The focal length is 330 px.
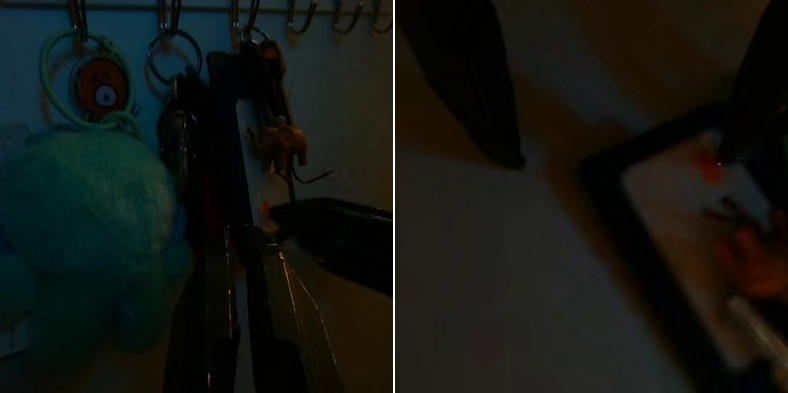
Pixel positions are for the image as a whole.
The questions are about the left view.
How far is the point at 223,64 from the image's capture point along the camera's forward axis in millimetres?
152

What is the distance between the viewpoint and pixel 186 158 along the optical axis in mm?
152

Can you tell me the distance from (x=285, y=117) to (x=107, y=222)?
10.0 cm

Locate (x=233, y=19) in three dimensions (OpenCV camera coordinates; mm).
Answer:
(20, -96, 176)

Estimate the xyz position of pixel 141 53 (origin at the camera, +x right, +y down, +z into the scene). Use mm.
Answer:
(-25, -65, 150)

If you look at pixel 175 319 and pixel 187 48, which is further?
pixel 187 48

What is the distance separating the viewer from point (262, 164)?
0.164 m

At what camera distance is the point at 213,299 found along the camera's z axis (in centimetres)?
7.6

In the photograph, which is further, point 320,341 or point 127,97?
point 127,97

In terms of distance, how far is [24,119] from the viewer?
0.124 metres

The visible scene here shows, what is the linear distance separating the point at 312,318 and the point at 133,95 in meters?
0.116

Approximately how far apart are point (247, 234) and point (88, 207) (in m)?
0.051

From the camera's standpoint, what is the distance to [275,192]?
0.169 meters

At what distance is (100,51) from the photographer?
0.447 feet

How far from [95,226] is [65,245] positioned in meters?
0.011

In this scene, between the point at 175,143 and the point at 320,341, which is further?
the point at 175,143

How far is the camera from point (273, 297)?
0.243 feet
